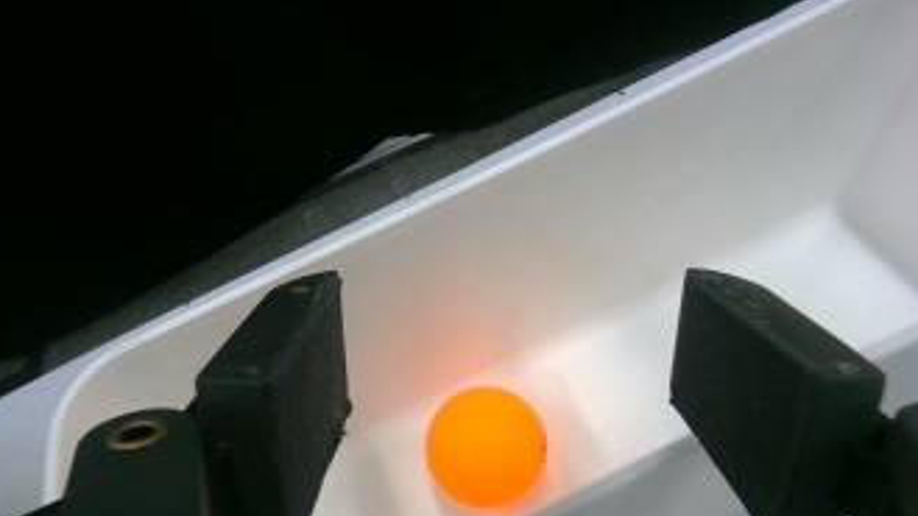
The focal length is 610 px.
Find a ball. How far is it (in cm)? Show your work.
Pixel: (484, 444)
Endpoints: (425, 447), (545, 447)
Apparent span = 545 − 425 = 120 px
Real span ≈ 4.2 cm
Depth = focal length × real span / apparent span = 610 × 4.2 / 120 = 21.4 cm
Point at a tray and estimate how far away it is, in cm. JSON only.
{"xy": [659, 205], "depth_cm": 20.5}
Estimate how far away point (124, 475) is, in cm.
6.5
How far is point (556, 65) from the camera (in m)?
1.103
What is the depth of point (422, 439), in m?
0.242
